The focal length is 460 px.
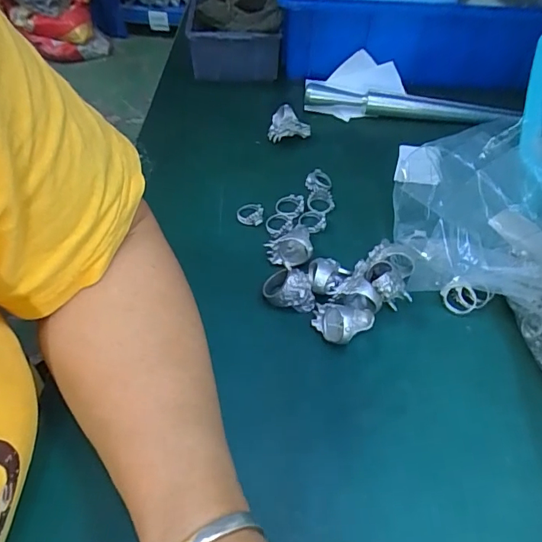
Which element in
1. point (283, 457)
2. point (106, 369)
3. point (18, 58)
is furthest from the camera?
point (283, 457)

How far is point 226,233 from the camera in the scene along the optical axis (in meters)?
0.362

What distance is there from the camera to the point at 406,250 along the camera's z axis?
32.2 centimetres

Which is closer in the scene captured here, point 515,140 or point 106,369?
point 106,369

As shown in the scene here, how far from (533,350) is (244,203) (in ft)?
0.762

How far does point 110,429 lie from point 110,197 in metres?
0.110

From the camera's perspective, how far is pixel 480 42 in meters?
0.448

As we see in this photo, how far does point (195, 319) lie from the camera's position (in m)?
0.255

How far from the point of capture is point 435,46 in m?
0.451

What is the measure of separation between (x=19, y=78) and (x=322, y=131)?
326 millimetres

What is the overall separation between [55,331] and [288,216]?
0.198 metres

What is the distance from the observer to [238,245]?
1.164ft

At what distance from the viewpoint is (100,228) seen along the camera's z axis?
222mm

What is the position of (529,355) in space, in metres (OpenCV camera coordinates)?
(0.172, 0.057, 0.303)

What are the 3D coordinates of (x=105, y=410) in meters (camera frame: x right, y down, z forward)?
(-0.078, 0.066, 0.214)

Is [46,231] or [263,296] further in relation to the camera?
[263,296]

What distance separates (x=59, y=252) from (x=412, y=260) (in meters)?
0.229

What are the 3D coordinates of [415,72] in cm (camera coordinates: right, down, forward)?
(14.9, -20.6, 47.2)

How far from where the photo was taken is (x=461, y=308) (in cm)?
32.0

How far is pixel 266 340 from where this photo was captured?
0.306m

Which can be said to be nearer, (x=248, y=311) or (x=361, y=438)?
(x=361, y=438)

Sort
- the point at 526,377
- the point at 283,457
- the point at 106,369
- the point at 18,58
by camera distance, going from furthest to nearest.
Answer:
the point at 526,377 → the point at 283,457 → the point at 106,369 → the point at 18,58

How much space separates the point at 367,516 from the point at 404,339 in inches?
4.55
